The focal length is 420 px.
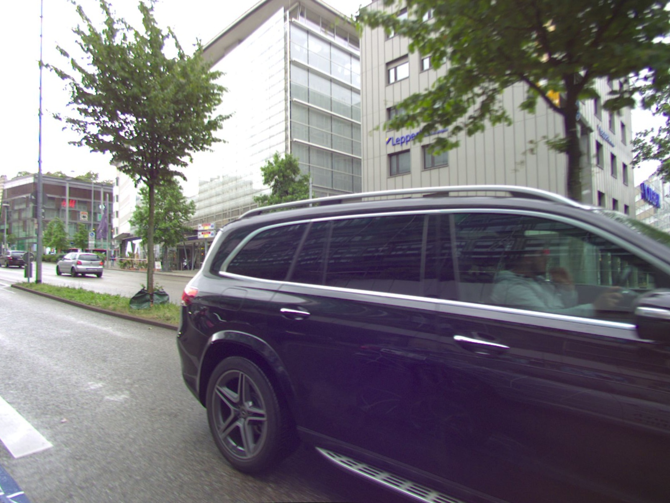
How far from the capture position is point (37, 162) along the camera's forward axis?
50.7 ft

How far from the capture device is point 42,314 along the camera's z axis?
9.47 m

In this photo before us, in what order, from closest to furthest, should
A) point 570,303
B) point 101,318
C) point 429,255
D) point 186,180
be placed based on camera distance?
1. point 429,255
2. point 570,303
3. point 101,318
4. point 186,180

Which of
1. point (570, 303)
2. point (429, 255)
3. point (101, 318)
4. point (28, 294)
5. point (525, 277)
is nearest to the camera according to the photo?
point (429, 255)

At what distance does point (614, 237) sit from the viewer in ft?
5.42

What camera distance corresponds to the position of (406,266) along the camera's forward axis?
2.23 m

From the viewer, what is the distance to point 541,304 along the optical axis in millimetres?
2797

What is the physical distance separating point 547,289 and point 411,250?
4.13 feet

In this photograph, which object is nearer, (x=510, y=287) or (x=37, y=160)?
(x=510, y=287)

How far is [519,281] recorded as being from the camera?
280 cm

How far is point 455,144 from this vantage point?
17.7 ft

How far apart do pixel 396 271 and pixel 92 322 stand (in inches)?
340

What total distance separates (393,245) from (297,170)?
2294 centimetres

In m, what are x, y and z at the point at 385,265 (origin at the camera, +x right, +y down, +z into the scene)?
(0.27, 0.07, 2.30)

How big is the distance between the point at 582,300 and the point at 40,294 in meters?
15.3

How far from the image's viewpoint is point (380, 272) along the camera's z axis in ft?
7.71

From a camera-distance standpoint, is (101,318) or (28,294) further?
(28,294)

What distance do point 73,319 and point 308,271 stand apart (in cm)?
842

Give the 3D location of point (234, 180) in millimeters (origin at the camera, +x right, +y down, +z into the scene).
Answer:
(-10076, -6943, 41183)

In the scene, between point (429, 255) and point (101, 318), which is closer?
point (429, 255)

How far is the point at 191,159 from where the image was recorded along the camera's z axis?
1167 centimetres

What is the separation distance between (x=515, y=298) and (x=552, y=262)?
18.4 inches

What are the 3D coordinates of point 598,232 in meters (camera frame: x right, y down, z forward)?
(1.07, -0.08, 1.76)
